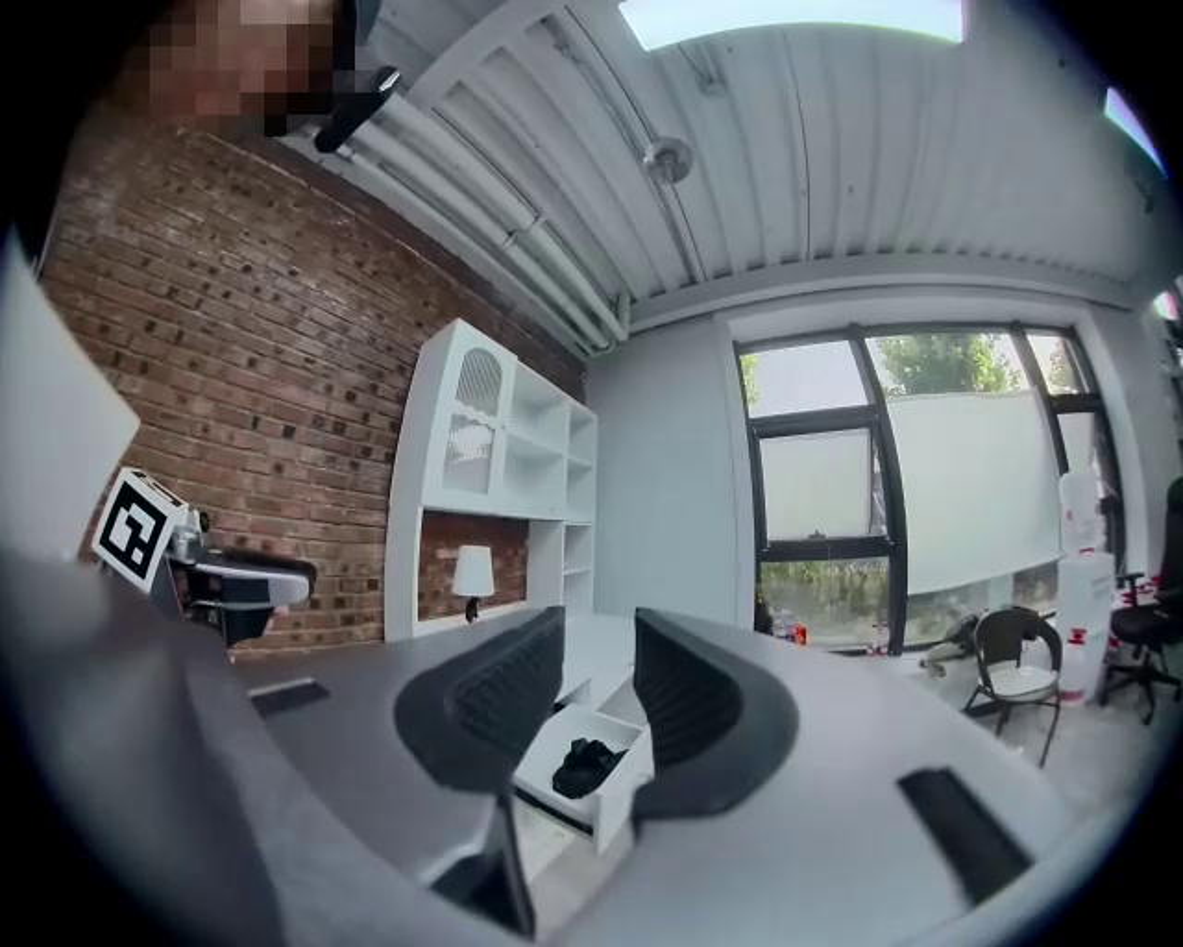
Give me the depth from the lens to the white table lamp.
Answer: approximately 93.2 centimeters
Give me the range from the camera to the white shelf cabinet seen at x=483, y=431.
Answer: approximately 96.0 centimeters
